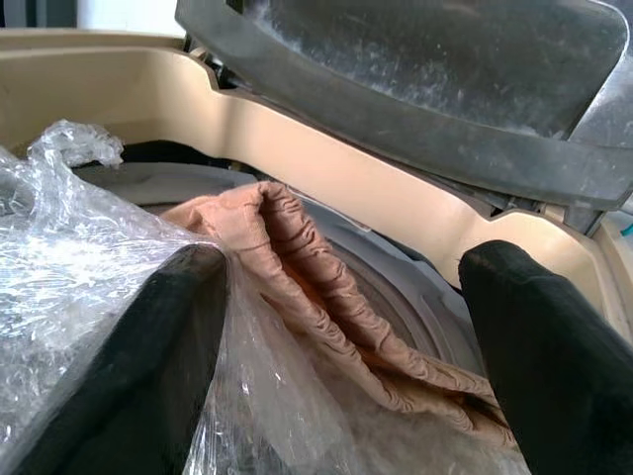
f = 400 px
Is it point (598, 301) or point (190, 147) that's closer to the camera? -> point (598, 301)
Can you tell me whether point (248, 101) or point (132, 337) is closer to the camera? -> point (132, 337)
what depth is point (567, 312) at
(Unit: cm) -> 6.4
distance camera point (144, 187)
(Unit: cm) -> 42.1
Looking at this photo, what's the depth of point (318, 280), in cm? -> 10.3
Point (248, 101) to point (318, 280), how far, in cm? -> 34.5
